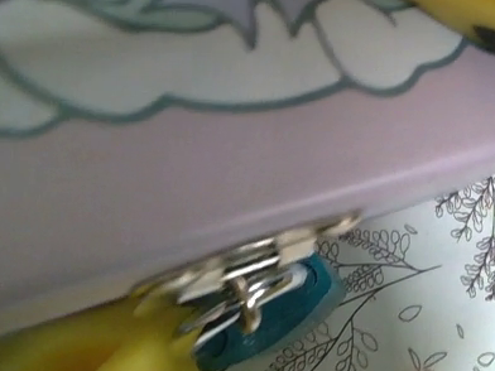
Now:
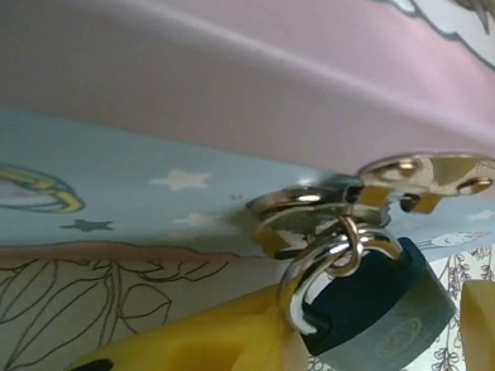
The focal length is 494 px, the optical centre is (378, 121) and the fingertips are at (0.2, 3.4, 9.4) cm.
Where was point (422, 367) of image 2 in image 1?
[461, 259]
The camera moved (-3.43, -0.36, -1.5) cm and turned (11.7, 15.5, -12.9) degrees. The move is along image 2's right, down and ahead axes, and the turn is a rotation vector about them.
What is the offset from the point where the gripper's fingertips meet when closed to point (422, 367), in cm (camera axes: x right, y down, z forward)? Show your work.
Same point in image 1: (461, 259)
Lens distortion: small
Corrected for the turn = (461, 259) rotated by (-11.7, -15.5, 12.9) degrees = (280, 377)
Disparity in x = 280 - 422 = -142 px
Pixels from centre = 280 - 378 = -98 px
Depth = (focal length · move right - pixels from centre · move ahead) / disparity = (494 · (-3.43) - (-98) · (-1.5)) / (-142) = (-1694.42 - 147) / (-142) = -1841.42 / (-142) = 13.0 cm
Right of the camera = (x - centre x) · depth / focal length = (422 - 378) · 13.0 / 494 = 1.2 cm
Down from the camera = (y - centre y) · depth / focal length = (367 - 121) · 13.0 / 494 = 6.5 cm
From the fingertips = (right, down, depth) - fingertips = (1.2, 6.5, 13.0) - (0.2, 3.4, 9.4) = (1.0, 3.1, 3.6) cm
Between the fingers? no
